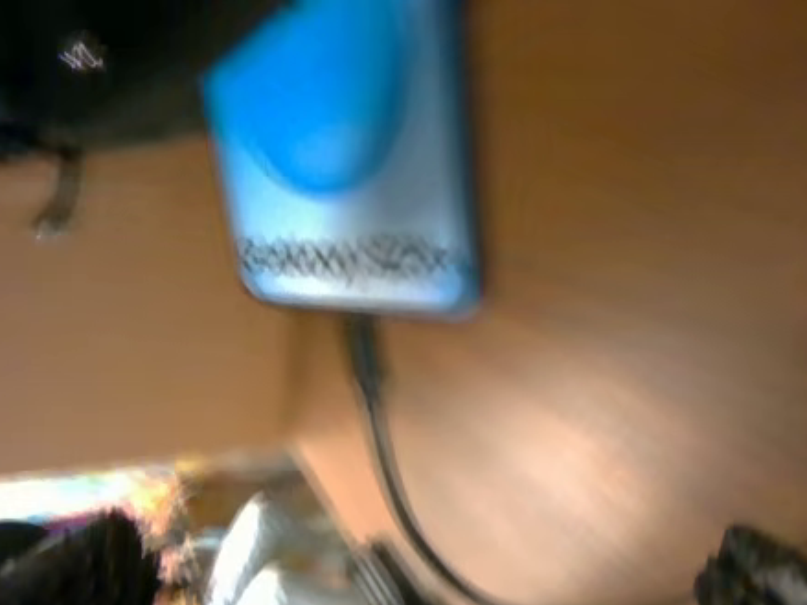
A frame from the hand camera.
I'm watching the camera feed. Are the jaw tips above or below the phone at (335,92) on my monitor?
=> Below
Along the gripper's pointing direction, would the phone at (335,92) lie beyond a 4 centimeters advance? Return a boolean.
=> True
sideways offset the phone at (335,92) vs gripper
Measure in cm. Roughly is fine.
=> 2 centimeters left
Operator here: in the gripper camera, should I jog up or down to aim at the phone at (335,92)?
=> Up
